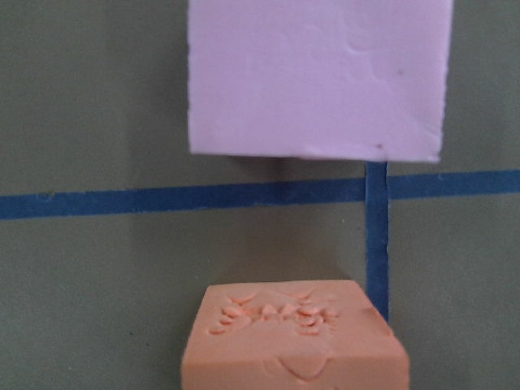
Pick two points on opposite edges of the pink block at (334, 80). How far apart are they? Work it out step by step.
Real span ≈ 6.1 cm
Edges: (189, 80), (444, 80)
Span in the image = 444 - 189 = 255 px
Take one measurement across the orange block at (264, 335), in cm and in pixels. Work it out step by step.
Real span ≈ 6.0 cm
Edges: (190, 335), (392, 335)
Span in the image = 392 - 190 = 202 px
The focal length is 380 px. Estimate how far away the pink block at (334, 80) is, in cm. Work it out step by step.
Depth = focal length * real span / span in the image = 380 * 6.1 / 255 = 9.1 cm
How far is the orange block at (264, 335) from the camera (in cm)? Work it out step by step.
Depth = focal length * real span / span in the image = 380 * 6.0 / 202 = 11.3 cm
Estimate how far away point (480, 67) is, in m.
0.148
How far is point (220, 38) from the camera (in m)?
0.088
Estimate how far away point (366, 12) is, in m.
0.088
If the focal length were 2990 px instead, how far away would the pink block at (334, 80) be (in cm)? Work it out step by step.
Depth = focal length * real span / span in the image = 2990 * 6.1 / 255 = 71.5 cm
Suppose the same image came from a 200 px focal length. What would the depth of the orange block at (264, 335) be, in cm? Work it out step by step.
Depth = focal length * real span / span in the image = 200 * 6.0 / 202 = 5.9 cm
